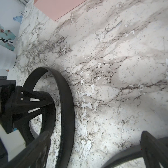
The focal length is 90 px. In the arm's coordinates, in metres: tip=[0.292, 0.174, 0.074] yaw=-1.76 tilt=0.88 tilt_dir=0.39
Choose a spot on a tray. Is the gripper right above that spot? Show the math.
Tray: pixel (56, 7)
Where the gripper would land: (117, 126)
Offset right in the picture: about -0.155 m
Offset up in the picture: about 0.292 m
Picture right, in the arm's axes = (cos(yaw), sin(yaw)) = (cos(-1.76), sin(-1.76)) = (-0.188, -0.982)
Picture up, in the arm's axes = (-sin(yaw), cos(yaw)) = (0.982, -0.188)
Move = offset right * picture right + offset up * picture up = -0.155 * (-0.188, -0.982) + 0.292 * (0.982, -0.188) = (0.316, 0.097) m
Goal = tip + move = (0.292, 0.174) + (0.316, 0.097) = (0.608, 0.271) m
Length of the move = sqrt(0.316^2 + 0.097^2) = 0.331 m
Lined up (within 0.02 m)? 0.331 >= 0.02, so no
